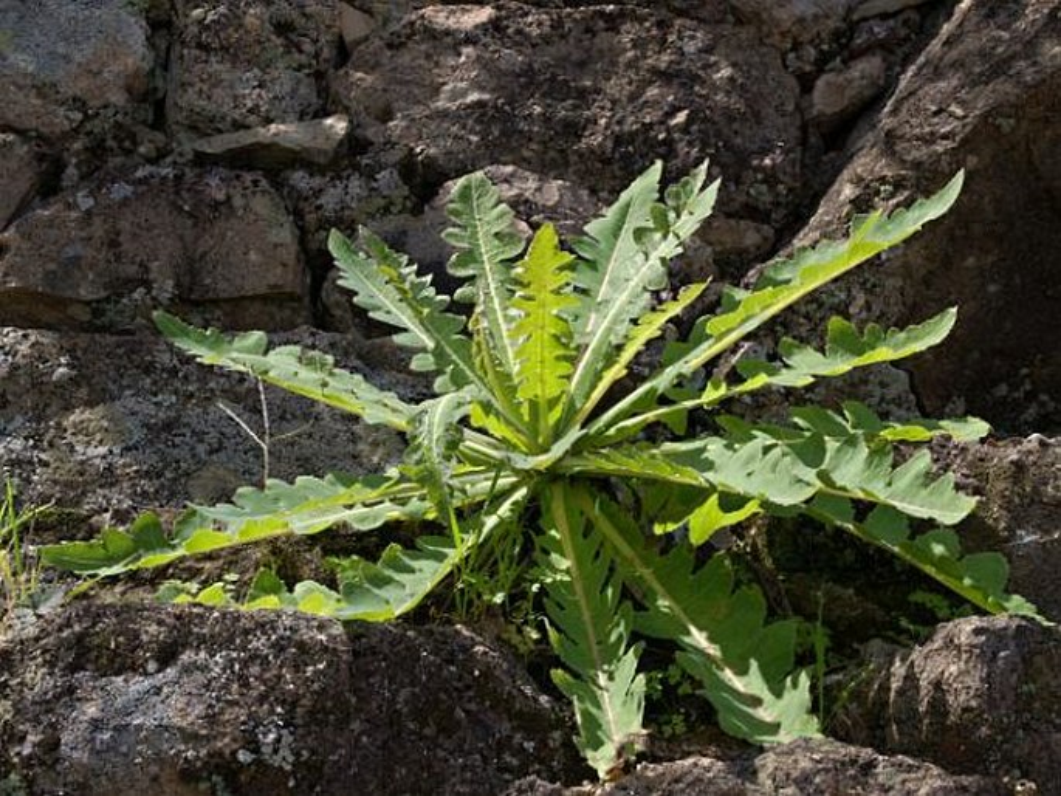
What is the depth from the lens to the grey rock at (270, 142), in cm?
400.8
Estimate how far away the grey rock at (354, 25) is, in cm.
425.0
